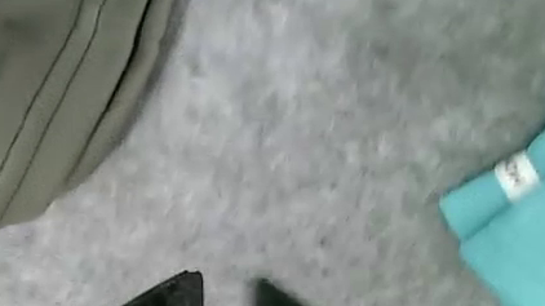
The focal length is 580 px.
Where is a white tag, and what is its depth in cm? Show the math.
Location: (517, 174)
Endpoints: (508, 159), (527, 193)
Span in pixels = sqrt((527 - 508)^2 + (193 - 159)^2) = 39 px
Real span ≈ 1.2 cm
Distance = focal length * real span / span in pixels = 580 * 1.2 / 39 = 17.8 cm
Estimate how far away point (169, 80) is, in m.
0.174
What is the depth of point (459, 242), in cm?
19.5
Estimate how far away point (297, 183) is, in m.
0.188
